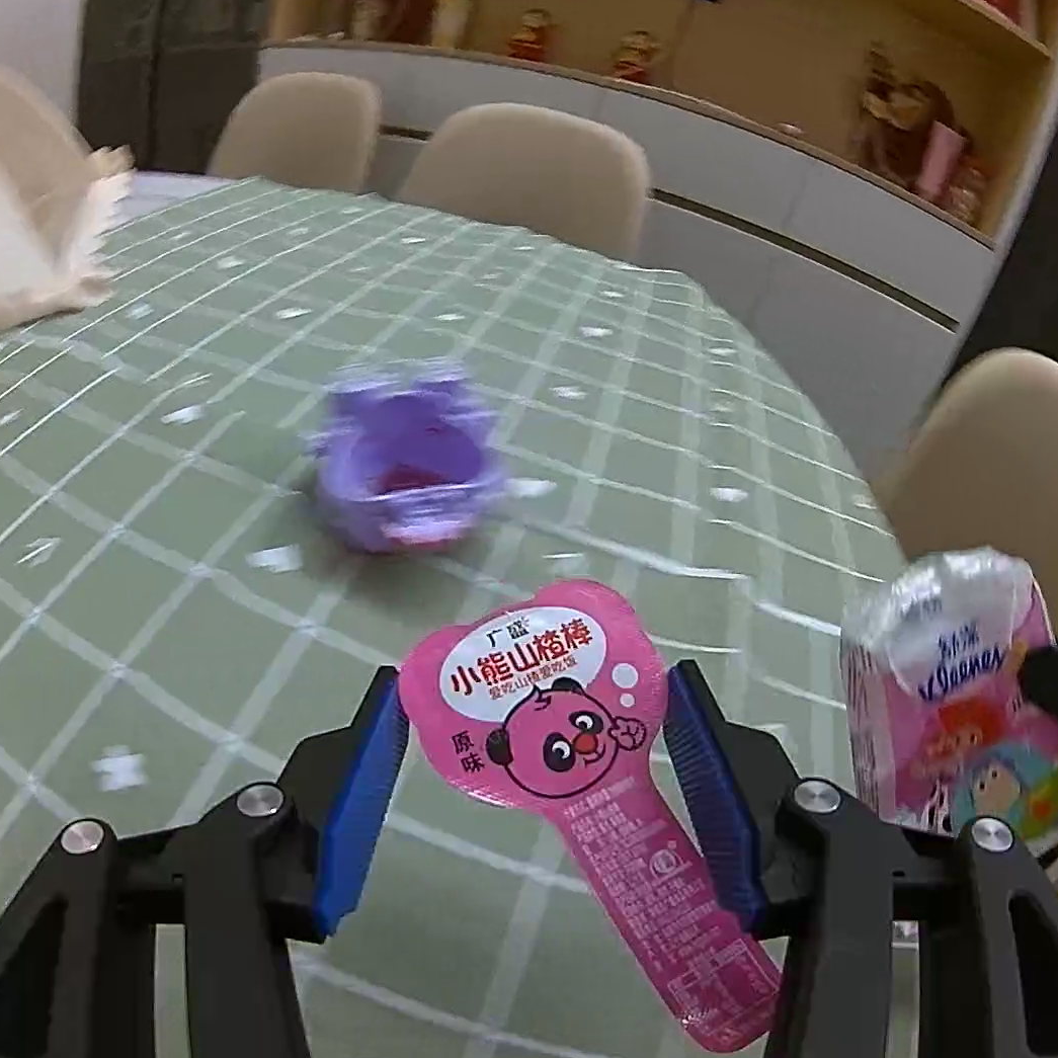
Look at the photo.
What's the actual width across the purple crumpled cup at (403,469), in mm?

68 mm

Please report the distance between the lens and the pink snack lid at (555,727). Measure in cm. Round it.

11 cm

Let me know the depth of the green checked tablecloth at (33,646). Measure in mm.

160 mm

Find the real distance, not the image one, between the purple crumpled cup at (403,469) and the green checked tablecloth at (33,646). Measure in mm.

160 mm

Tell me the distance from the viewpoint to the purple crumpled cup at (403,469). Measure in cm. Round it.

24 cm

